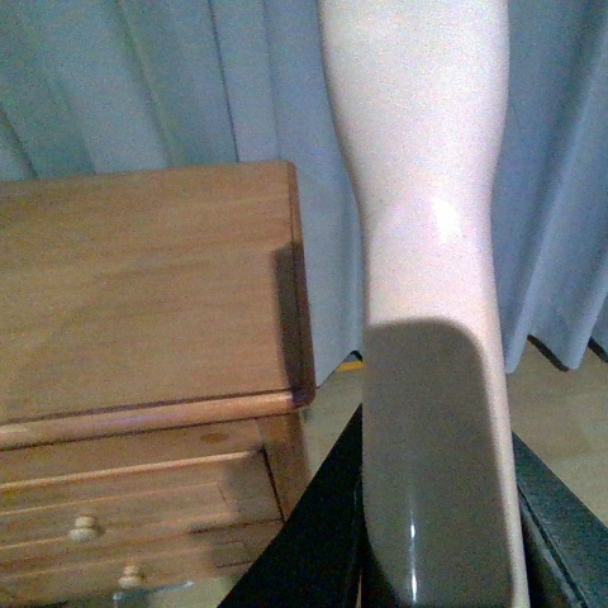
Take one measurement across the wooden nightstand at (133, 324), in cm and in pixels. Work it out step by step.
Real span ≈ 52.3 cm
Edge pixels: (124, 174), (151, 584)
Span in pixels = √((151 − 124)² + (584 − 174)²) = 411 px
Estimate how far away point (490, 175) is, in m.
0.091
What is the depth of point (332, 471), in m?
0.077
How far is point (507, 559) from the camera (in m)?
0.067
